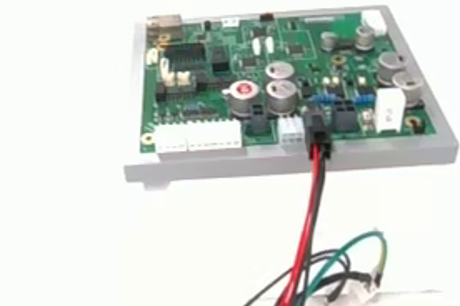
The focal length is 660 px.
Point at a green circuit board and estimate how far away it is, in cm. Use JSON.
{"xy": [180, 72], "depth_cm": 45.1}
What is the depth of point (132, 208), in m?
0.565
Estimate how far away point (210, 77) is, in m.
0.454
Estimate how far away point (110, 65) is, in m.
0.731
